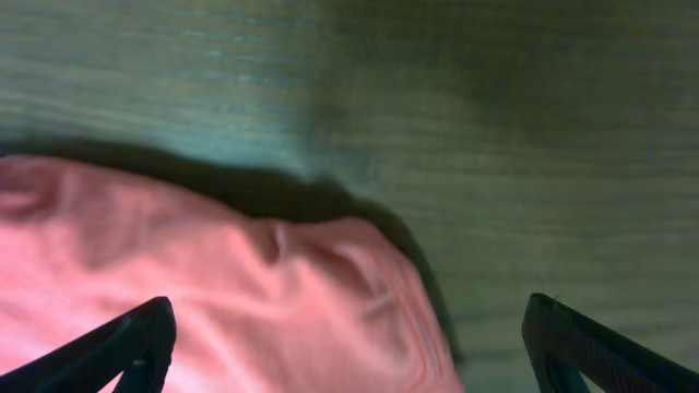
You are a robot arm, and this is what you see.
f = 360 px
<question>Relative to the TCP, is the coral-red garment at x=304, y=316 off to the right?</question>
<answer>no</answer>
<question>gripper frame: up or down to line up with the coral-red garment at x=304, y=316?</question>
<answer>down</answer>
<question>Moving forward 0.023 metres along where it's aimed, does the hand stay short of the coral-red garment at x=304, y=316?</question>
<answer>yes</answer>
